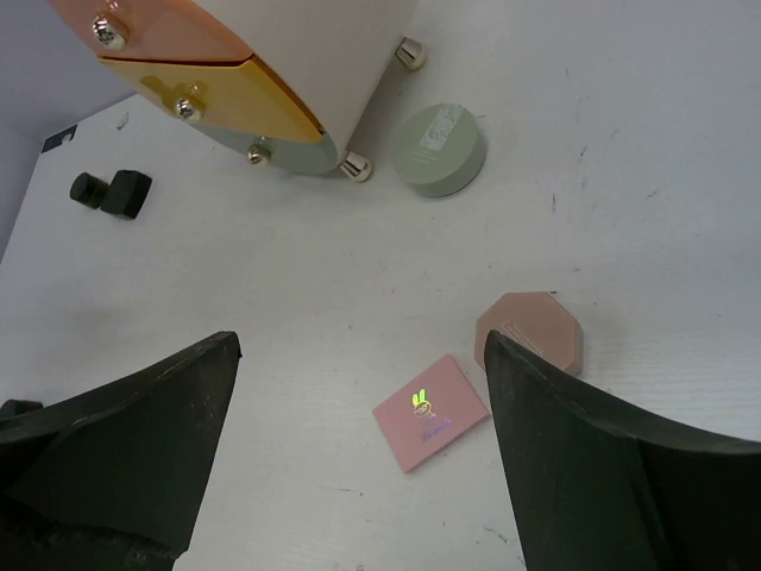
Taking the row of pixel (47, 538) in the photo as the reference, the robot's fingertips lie above it.
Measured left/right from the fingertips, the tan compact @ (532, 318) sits 10.1 cm right.
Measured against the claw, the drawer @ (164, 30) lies left.
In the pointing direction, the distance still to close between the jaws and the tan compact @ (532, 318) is 9.2 cm.
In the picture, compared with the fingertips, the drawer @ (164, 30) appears higher.
